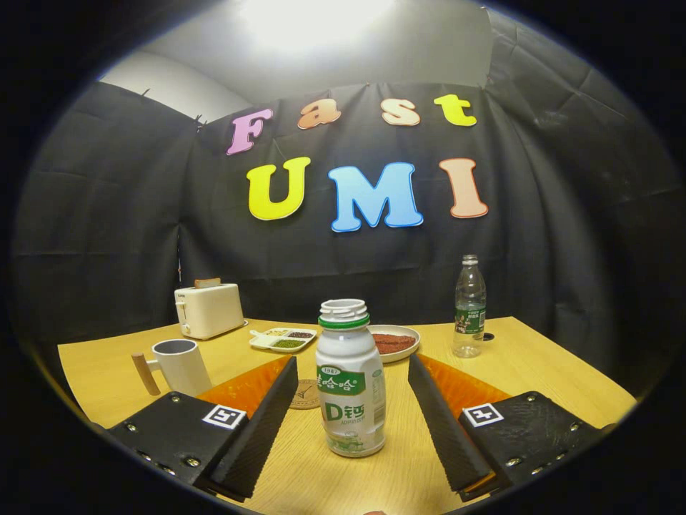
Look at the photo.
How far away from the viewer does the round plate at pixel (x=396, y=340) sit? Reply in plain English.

The round plate at pixel (x=396, y=340) is at a depth of 454mm.

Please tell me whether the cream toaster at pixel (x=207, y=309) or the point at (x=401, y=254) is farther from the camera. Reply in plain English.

Comparing how far the cream toaster at pixel (x=207, y=309) and the point at (x=401, y=254) are from the camera, the farther is the point at (x=401, y=254).

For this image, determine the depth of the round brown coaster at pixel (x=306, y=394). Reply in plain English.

From the lens, the round brown coaster at pixel (x=306, y=394) is about 279mm away.

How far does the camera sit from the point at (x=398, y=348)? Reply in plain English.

The point at (x=398, y=348) is at a depth of 412mm.

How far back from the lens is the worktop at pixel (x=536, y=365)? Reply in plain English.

The camera sees the worktop at pixel (x=536, y=365) at a depth of 252mm.

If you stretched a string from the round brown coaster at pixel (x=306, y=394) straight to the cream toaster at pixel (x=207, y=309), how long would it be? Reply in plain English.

The vector from the round brown coaster at pixel (x=306, y=394) to the cream toaster at pixel (x=207, y=309) has a length of 415mm.

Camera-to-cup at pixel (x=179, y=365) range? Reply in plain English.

The distance between the camera and the cup at pixel (x=179, y=365) comes out to 210mm.

